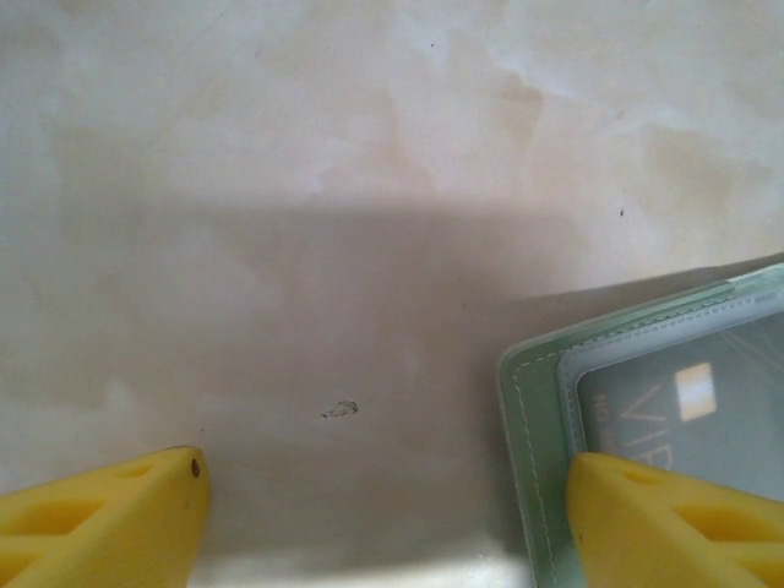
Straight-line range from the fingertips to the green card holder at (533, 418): 31 mm.
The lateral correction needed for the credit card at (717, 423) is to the right.
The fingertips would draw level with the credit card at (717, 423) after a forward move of 11 mm.
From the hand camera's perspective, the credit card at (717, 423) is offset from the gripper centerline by 4 mm up.
